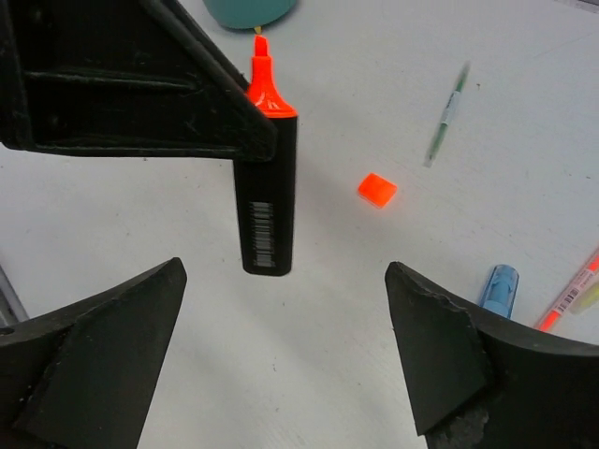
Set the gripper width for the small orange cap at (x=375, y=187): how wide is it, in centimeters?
3.3 cm, roughly.
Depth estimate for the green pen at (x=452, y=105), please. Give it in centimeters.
40.4 cm, roughly.
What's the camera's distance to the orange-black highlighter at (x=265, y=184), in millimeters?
Looks like 151 mm.
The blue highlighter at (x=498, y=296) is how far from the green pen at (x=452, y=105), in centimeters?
Somewhere around 22.0 cm.
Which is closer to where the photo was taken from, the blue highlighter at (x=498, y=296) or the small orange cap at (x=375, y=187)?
I'd say the blue highlighter.
